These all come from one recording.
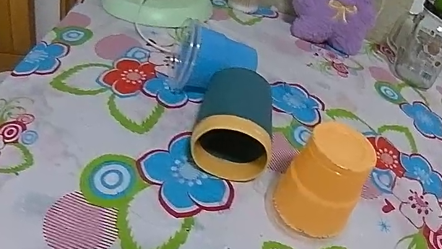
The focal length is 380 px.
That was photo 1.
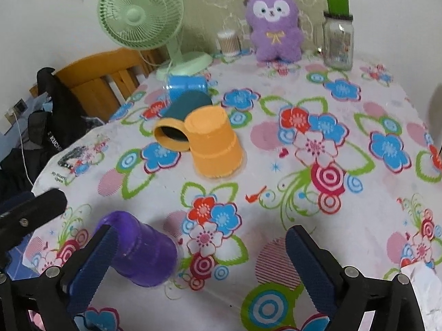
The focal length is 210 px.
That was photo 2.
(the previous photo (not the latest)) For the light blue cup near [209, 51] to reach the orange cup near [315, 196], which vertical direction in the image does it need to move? Down
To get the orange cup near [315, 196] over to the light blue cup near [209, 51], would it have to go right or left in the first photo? Left
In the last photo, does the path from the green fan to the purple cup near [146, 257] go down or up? Down
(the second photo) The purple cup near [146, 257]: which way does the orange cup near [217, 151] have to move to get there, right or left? Left
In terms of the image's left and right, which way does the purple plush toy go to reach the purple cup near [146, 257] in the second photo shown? Left
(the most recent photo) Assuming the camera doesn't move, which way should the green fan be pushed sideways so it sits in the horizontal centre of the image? Right
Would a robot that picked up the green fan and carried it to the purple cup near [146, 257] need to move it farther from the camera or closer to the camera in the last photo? Closer
